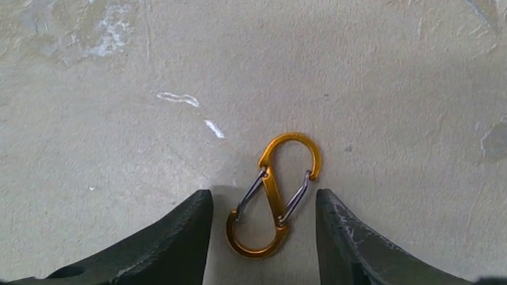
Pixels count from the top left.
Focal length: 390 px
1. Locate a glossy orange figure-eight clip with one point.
<282, 178>
